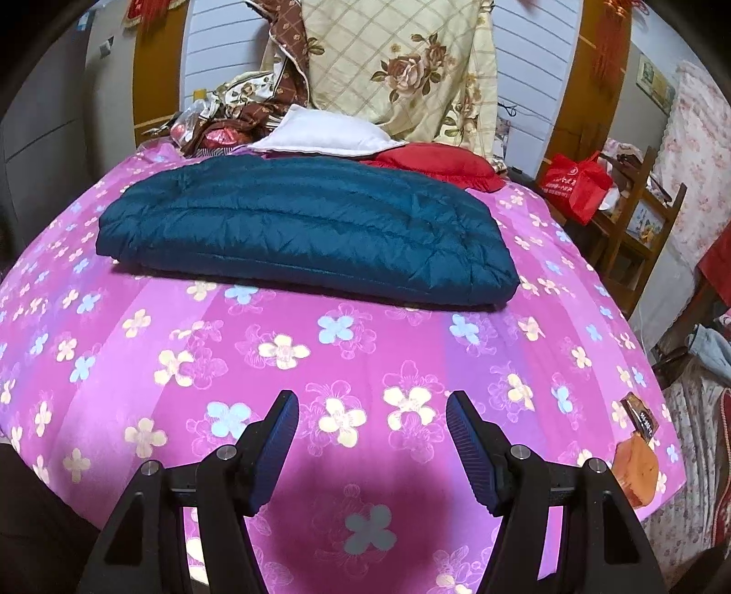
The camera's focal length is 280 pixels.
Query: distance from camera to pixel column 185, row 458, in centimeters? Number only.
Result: 16.5
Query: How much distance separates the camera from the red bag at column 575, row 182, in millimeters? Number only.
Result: 828
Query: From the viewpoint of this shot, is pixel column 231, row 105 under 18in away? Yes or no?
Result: No.
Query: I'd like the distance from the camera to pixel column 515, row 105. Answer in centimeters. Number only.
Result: 84.4
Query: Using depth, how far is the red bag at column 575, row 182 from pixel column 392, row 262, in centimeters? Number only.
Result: 114.1
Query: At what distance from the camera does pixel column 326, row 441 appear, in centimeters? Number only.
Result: 20.0
